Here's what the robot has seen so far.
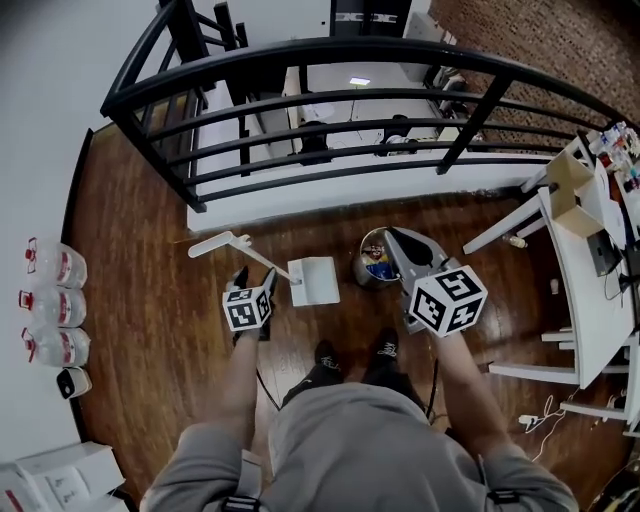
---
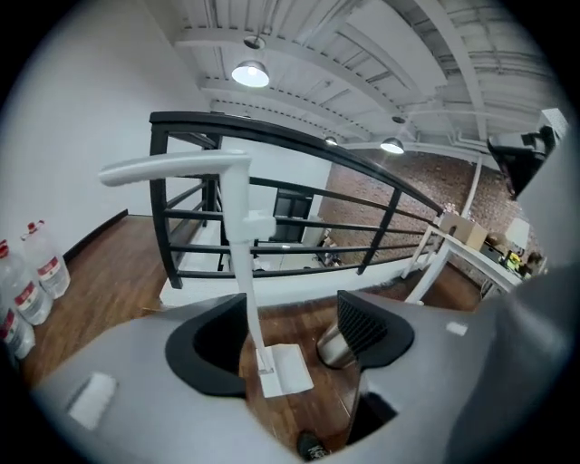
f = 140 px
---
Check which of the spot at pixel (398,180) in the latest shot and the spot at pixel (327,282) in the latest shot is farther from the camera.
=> the spot at pixel (327,282) in the latest shot
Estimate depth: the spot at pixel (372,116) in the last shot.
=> 2.92 m
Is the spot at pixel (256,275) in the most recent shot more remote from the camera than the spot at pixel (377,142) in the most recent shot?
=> no
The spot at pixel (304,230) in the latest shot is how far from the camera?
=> 7.51 m
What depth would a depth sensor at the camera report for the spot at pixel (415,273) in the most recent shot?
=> 1.57 m
